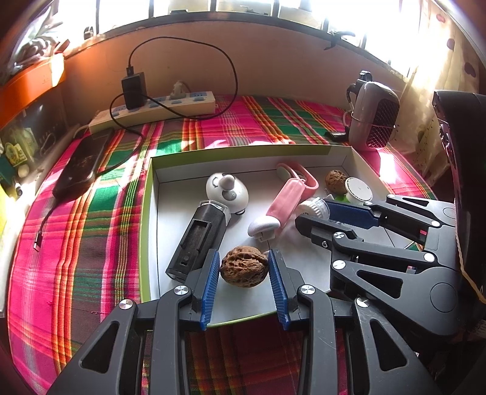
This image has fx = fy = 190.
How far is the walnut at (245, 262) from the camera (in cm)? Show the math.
Real size: about 2.5 cm
Edges: (238, 286), (250, 246)
Apparent size = sqrt((250 - 238)^2 + (286 - 246)^2) = 42 px
Distance from the camera = focal length * real size / apparent size = 190 * 2.5 / 42 = 11.3 cm
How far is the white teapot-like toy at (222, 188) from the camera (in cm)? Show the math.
Real size: about 4.1 cm
Edges: (208, 179), (247, 204)
Apparent size = sqrt((247 - 208)^2 + (204 - 179)^2) = 46 px
Distance from the camera = focal length * real size / apparent size = 190 * 4.1 / 46 = 16.9 cm
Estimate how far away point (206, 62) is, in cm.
32.1
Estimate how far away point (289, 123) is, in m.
0.315
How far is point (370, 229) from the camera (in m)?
0.171
